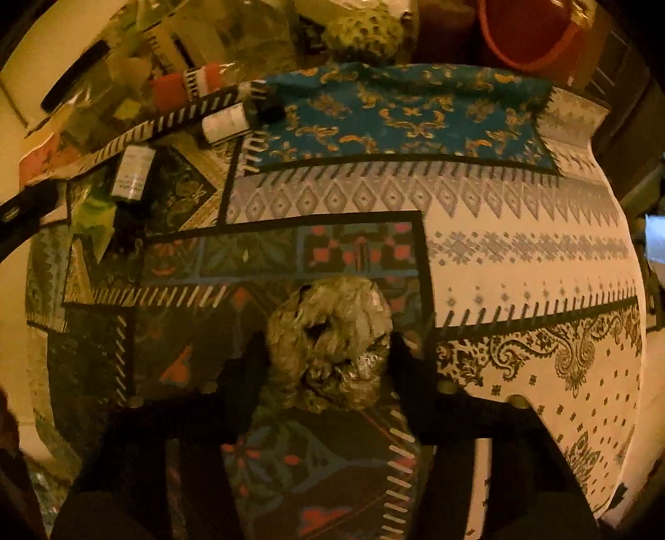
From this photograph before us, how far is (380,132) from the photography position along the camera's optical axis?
0.14 m

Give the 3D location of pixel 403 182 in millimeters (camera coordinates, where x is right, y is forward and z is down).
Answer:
(43, 131, -51)

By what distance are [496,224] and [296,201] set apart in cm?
11.3

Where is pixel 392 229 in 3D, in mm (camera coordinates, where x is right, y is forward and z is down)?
(33, 125, -23)

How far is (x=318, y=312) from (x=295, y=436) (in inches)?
2.62

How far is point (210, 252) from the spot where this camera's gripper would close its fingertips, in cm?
8.5

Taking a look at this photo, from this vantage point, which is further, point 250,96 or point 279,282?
point 250,96

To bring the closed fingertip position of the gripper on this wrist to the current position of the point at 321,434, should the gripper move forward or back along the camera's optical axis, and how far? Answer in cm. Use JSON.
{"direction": "back", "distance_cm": 2.5}

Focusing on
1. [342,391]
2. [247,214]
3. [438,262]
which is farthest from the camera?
[247,214]

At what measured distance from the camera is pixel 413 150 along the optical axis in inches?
5.38

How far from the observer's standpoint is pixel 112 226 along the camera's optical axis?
15.3 cm

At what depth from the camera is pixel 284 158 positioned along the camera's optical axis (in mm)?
148

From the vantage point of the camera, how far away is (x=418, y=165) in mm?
133

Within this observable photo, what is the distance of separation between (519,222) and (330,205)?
11.2cm

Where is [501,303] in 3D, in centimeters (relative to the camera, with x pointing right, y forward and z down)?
(8.9, 10.7, 1.5)

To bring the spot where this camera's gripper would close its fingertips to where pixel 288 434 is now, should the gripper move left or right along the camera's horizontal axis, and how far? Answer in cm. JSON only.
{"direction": "left", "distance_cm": 2.0}

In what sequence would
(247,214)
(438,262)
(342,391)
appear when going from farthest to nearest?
(247,214), (438,262), (342,391)

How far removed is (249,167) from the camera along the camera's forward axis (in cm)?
15.0

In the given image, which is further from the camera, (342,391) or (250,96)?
(250,96)

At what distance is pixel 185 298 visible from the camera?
13.2 centimetres

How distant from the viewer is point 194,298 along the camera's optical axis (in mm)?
132

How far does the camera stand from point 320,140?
148mm

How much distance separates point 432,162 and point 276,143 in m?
0.10

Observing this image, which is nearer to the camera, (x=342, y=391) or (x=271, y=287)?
(x=342, y=391)

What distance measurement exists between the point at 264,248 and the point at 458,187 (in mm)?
114

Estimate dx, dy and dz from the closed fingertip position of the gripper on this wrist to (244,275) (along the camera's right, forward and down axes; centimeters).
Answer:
(-4.4, 0.1, -3.6)
